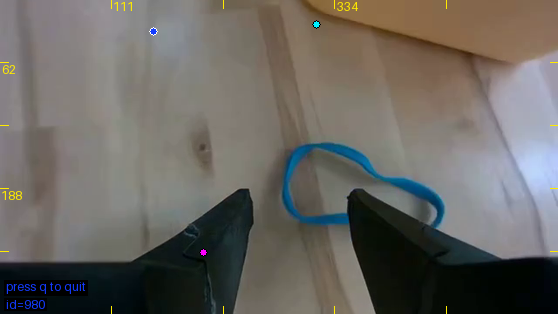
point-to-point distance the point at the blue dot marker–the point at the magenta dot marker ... 116 mm.
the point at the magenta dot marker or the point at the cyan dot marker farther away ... The point at the cyan dot marker.
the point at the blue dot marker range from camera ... 134 mm.
